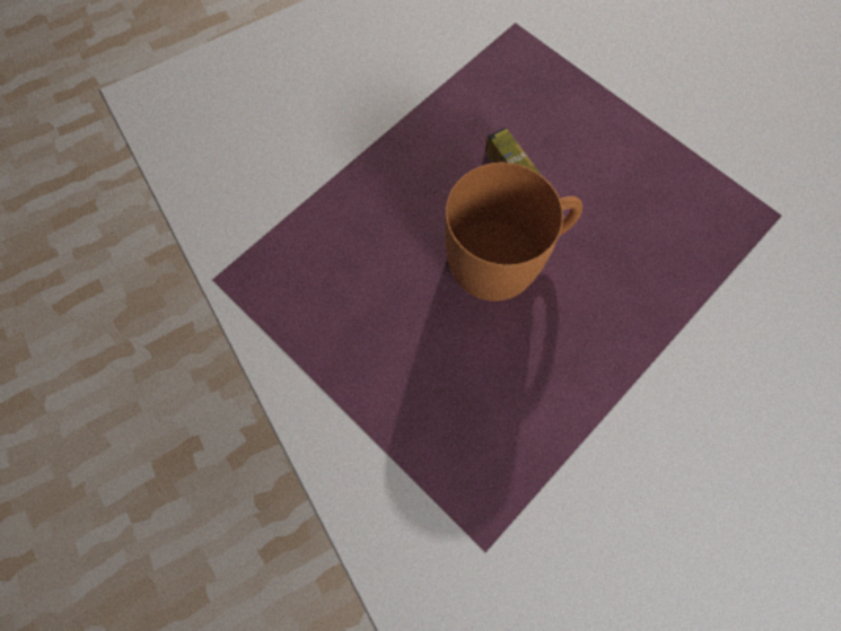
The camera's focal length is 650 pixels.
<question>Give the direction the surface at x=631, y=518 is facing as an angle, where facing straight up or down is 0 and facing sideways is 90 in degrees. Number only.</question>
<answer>0</answer>
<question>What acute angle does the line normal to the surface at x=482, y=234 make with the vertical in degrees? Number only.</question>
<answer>0</answer>
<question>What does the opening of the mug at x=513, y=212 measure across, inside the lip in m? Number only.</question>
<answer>0.089</answer>
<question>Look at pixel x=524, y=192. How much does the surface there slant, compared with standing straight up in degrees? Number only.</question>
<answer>2</answer>
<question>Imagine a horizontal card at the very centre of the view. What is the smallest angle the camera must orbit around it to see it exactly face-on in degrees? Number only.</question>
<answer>20</answer>
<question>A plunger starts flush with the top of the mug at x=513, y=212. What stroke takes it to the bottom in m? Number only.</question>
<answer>0.084</answer>
